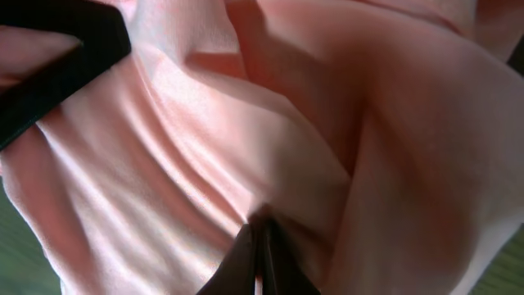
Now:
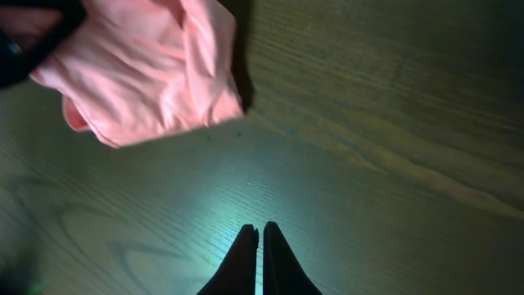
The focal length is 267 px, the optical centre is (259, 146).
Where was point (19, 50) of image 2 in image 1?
moved
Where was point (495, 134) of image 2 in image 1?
out of view
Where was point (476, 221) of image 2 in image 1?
out of view
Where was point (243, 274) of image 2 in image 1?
on the gripper
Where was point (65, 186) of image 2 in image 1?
out of view
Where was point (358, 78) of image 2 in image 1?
out of view
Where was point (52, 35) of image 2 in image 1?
moved
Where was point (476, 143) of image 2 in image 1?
out of view
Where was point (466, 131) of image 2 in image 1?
out of view
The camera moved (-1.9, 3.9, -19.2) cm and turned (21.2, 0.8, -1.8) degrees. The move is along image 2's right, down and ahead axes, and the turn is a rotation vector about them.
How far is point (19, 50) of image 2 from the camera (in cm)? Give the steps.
In image 1: it moved, so can't triangulate
Depth ≈ 18.8 cm
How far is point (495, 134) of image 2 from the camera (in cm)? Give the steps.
In image 1: out of view, so can't triangulate
Depth ≈ 24.3 cm
